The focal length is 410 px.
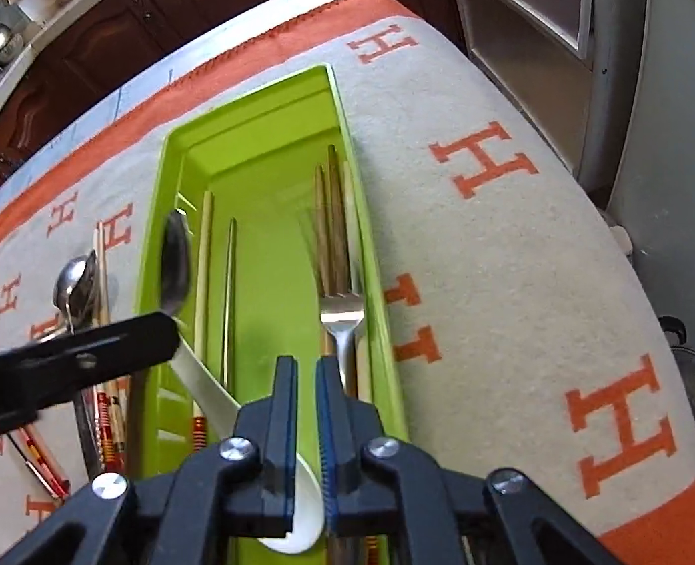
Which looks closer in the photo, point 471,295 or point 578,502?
point 578,502

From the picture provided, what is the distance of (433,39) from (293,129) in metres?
0.140

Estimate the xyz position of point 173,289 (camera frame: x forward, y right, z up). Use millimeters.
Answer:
(190, -87, -4)

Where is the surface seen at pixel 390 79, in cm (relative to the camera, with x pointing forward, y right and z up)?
(26.0, 3.3, 14.1)

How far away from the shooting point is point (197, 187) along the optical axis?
0.250 metres

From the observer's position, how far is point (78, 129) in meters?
0.441

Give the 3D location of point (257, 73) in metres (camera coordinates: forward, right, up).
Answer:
(0.321, -0.077, 0.184)

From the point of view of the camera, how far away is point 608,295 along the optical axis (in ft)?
0.509

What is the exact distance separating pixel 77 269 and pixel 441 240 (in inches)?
10.67

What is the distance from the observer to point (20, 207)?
15.73 inches

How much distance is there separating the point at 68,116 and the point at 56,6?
0.498 m

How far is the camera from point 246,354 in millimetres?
200

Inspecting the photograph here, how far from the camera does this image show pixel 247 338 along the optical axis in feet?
0.668

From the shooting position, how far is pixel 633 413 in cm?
13.1

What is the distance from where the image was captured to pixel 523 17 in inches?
24.84

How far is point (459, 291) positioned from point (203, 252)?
0.148 m

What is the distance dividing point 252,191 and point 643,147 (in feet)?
1.965

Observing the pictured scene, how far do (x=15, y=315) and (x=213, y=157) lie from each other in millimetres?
262

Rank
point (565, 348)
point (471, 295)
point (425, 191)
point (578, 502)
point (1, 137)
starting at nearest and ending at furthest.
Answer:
1. point (578, 502)
2. point (565, 348)
3. point (471, 295)
4. point (425, 191)
5. point (1, 137)

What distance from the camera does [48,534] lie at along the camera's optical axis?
0.045 meters

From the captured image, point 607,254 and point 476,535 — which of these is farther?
point 607,254

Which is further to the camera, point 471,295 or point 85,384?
point 471,295

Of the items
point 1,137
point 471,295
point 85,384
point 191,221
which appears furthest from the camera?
point 1,137
